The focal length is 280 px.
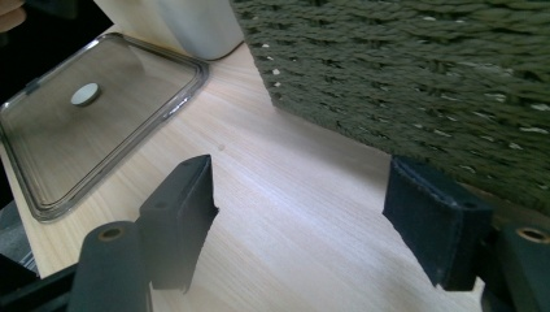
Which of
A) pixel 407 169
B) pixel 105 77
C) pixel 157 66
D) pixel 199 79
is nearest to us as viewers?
pixel 407 169

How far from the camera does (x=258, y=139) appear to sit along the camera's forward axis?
208mm

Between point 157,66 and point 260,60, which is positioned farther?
point 157,66

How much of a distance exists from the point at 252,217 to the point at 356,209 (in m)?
0.061

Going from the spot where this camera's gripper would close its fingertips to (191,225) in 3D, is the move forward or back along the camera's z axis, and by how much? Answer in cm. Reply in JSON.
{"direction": "back", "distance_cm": 3.3}

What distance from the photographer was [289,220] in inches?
6.37

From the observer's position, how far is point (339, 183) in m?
0.165

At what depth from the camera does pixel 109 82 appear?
1.132 feet

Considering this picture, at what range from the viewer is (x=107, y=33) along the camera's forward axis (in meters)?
0.454

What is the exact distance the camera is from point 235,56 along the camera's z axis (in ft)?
0.940

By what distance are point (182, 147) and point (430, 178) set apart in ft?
0.635

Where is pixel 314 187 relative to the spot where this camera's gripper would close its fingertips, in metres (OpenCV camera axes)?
(0.015, 0.011, 0.057)

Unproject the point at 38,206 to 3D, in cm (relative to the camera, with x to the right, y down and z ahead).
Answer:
(-20.2, 4.3, 23.9)

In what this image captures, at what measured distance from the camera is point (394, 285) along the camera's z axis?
127mm

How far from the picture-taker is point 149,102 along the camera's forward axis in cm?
28.7

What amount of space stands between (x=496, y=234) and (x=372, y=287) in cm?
7.6

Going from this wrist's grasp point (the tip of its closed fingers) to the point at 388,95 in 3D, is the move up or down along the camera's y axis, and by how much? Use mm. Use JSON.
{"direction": "up", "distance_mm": 37}

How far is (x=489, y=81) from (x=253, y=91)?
6.88 inches

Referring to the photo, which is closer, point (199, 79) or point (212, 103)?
point (212, 103)

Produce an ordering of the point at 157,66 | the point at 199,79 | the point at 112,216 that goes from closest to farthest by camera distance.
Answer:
1. the point at 112,216
2. the point at 199,79
3. the point at 157,66

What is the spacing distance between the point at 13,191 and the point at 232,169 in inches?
9.14

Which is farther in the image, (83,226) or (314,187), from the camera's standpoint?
(83,226)

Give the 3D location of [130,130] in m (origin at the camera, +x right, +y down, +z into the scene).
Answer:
(-0.137, -0.024, 0.268)

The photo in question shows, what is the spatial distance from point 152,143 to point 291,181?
139mm

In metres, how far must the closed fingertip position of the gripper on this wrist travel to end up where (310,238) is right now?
0.055

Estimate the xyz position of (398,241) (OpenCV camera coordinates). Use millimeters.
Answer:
(61, 42, 137)

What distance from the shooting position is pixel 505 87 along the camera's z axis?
0.314 ft
